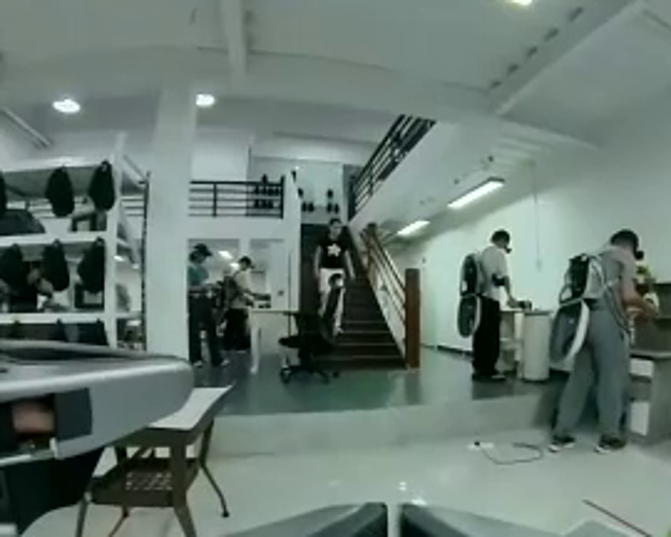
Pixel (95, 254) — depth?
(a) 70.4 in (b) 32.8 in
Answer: a
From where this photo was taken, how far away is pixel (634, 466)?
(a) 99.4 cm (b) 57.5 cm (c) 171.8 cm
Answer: c
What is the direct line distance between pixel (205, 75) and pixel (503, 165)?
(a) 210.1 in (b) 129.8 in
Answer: b
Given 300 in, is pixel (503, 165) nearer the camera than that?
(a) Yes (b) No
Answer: a
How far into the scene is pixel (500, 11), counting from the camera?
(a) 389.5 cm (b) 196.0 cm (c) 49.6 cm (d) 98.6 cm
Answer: b
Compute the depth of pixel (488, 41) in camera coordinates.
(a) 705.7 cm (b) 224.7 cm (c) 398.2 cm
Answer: b
